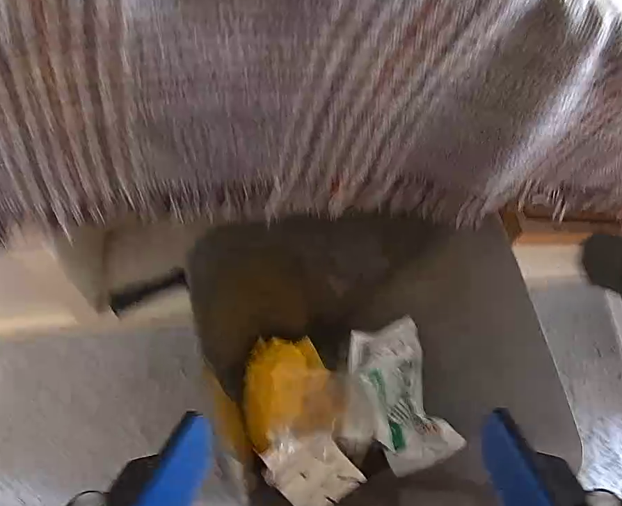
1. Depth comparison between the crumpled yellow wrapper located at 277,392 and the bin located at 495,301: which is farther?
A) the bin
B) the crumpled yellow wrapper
B
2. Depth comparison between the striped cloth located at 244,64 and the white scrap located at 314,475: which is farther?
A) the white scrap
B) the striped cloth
A
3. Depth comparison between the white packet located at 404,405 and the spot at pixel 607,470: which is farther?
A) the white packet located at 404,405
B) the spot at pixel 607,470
B
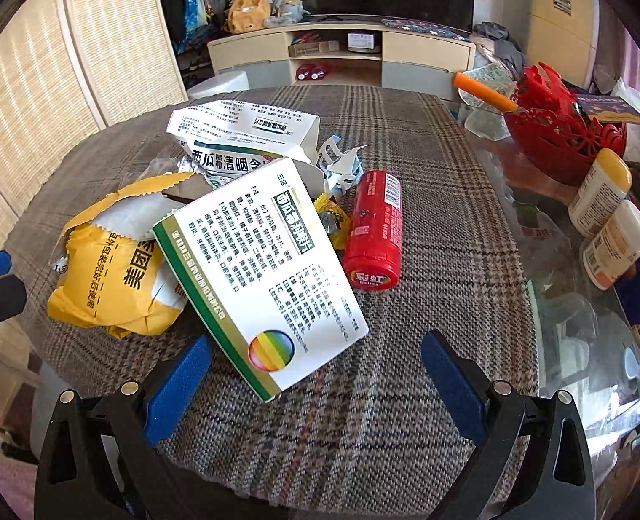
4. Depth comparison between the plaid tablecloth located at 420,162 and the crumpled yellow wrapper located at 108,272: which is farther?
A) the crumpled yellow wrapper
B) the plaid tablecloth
B
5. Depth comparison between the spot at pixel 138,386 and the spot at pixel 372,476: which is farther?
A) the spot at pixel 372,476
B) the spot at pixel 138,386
A
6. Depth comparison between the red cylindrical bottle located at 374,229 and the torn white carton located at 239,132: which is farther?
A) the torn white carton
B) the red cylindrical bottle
A
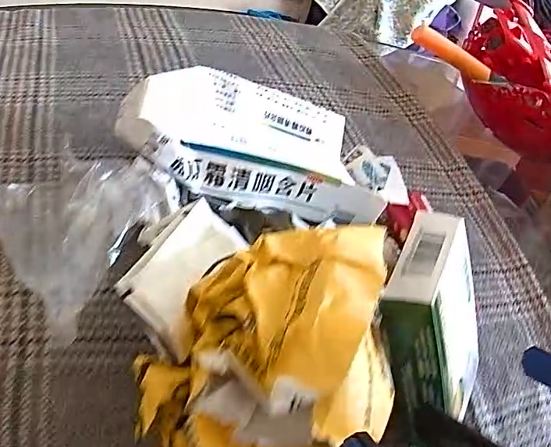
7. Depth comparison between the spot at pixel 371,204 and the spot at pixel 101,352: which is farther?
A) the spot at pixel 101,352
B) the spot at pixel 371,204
B
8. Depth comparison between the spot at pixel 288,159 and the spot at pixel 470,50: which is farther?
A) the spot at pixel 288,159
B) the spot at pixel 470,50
B
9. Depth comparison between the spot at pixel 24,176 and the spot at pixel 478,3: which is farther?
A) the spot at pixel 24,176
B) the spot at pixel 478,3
B
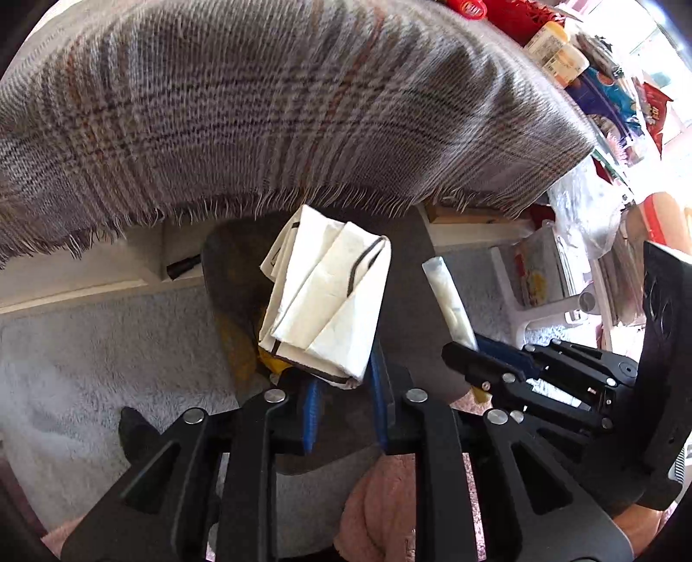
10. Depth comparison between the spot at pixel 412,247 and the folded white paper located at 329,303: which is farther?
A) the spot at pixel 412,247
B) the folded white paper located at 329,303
A
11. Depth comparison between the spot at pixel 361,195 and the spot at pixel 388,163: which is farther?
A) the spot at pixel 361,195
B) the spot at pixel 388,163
A
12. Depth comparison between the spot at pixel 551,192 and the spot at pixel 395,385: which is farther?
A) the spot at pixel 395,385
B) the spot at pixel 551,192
B
